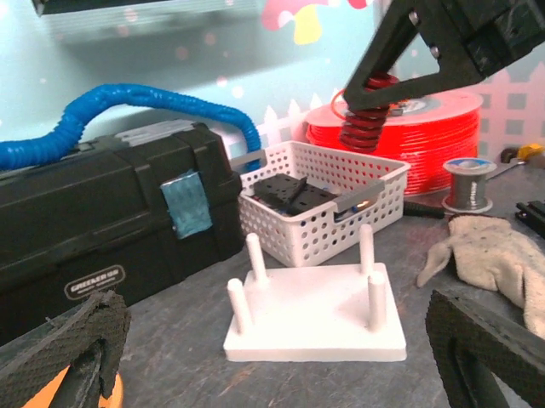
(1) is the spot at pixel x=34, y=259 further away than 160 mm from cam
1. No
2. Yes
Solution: 2
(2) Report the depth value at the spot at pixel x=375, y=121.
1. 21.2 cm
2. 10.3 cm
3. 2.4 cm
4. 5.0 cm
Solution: 1
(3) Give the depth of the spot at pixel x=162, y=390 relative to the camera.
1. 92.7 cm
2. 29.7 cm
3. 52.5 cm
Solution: 2
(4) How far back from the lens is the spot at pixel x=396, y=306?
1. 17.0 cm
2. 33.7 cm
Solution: 2
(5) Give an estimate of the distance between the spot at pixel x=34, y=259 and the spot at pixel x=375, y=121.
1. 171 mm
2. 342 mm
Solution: 2
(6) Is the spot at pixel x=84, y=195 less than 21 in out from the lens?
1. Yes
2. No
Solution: 1
